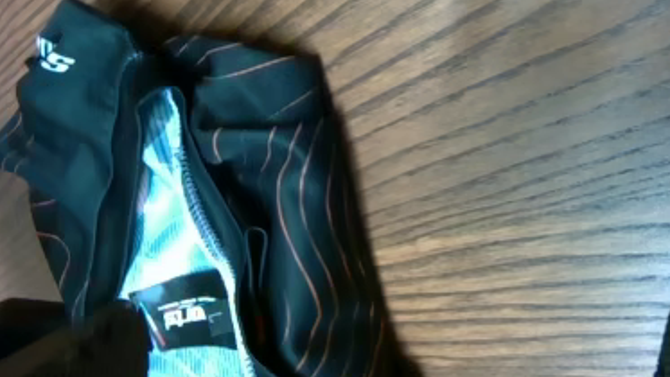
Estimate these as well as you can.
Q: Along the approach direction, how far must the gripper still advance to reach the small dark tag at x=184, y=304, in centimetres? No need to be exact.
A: About 10 centimetres
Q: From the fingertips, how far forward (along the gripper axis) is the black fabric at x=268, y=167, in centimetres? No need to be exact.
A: About 10 centimetres
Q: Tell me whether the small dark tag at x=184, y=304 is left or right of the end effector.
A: Left
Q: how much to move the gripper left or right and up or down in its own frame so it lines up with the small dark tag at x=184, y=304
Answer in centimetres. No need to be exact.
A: Left by 9 centimetres, down by 9 centimetres
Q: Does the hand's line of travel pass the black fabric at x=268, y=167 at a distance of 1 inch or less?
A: Nope
